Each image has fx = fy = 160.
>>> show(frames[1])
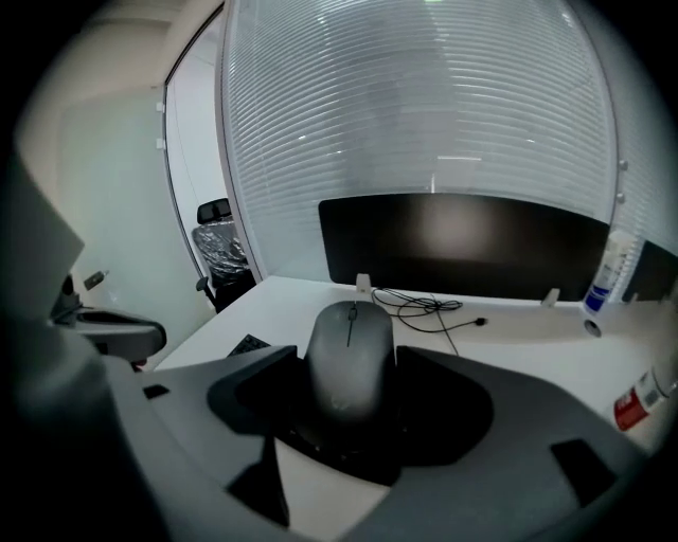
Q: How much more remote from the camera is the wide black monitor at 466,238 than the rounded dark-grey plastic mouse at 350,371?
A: ~200mm
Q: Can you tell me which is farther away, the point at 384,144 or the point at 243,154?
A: the point at 243,154
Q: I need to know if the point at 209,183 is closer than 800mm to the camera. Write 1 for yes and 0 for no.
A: 0
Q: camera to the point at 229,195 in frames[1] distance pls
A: ~522mm
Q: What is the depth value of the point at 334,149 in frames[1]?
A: ~348mm
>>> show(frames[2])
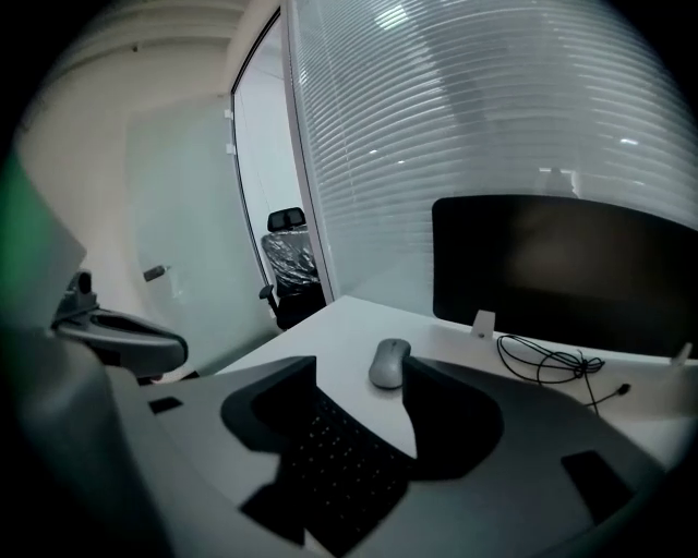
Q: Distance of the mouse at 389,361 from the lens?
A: ~248mm
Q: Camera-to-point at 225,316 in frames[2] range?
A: ~1148mm
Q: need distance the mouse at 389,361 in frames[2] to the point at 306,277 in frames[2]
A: ~1253mm
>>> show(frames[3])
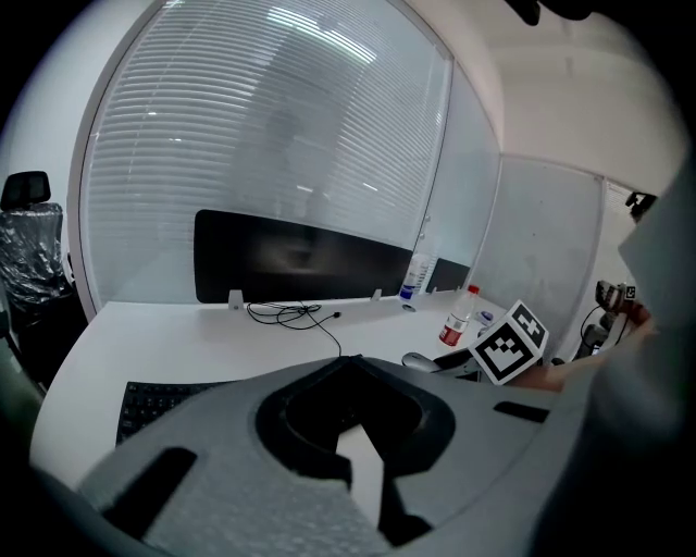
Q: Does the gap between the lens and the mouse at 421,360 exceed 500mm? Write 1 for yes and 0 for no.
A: 0
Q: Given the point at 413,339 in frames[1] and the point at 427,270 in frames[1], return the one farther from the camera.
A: the point at 427,270 in frames[1]
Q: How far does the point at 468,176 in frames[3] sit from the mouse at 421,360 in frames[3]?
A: ~1202mm
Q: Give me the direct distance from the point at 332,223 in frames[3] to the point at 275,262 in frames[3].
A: ~220mm
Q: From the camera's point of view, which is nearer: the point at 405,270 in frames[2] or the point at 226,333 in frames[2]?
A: the point at 405,270 in frames[2]
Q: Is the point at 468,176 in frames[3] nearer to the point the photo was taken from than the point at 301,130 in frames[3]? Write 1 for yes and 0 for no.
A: 0
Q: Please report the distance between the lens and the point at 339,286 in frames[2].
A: ~590mm
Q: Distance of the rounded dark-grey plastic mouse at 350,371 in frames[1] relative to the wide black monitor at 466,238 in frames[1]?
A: ~345mm
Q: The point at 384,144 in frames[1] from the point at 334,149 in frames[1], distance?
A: ~125mm
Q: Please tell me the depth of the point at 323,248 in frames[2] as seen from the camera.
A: ~559mm
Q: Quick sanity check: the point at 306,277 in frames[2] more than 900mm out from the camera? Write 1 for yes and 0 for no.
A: 1
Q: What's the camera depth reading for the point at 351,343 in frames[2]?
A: ~332mm
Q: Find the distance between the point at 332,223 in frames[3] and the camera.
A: ~517mm
